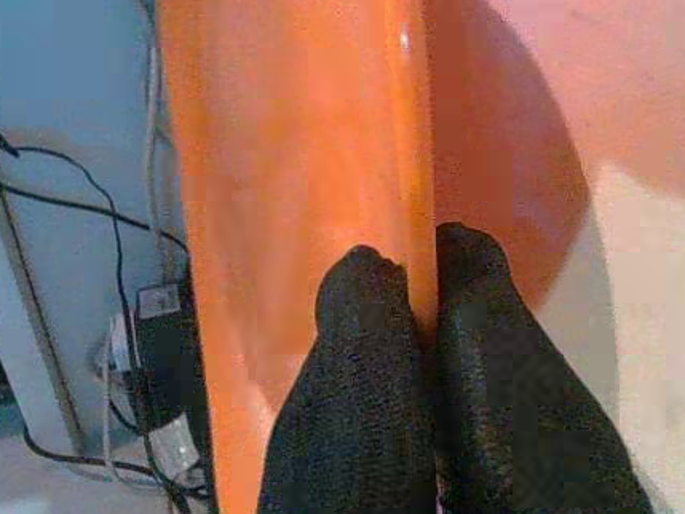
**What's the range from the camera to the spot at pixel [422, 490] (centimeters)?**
6.2 cm

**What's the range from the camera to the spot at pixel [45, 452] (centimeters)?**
65.9 cm

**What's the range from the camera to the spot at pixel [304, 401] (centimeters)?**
6.9 cm

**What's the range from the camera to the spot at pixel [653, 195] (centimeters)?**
9.9 cm

